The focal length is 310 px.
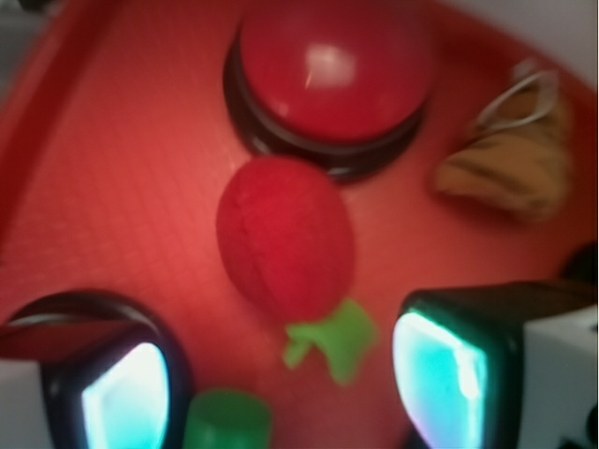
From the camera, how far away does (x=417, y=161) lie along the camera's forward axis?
0.440 feet

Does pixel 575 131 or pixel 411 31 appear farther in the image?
pixel 575 131

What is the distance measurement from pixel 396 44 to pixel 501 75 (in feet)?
0.242

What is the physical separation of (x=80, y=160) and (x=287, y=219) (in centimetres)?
10.0

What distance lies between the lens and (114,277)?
12.3cm

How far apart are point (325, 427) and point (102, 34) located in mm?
199

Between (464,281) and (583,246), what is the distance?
0.217ft

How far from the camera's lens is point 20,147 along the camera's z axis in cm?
12.1

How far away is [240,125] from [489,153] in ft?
0.313

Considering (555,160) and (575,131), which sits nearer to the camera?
(555,160)

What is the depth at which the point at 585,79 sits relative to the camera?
5.52 inches

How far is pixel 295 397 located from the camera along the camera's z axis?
0.121m

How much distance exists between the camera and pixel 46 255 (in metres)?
0.123

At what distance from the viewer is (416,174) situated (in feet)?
0.437

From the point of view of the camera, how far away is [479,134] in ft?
0.386

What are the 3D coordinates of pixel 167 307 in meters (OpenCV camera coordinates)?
(-0.047, 0.031, 0.122)

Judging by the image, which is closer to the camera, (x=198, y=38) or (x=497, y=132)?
(x=497, y=132)

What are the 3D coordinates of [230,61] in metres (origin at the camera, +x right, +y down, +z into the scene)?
(-0.021, -0.065, 0.117)

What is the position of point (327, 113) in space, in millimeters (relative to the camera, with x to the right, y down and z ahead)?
(15, -40, 105)

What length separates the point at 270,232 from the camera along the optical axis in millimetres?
90

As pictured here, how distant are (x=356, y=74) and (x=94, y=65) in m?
0.118
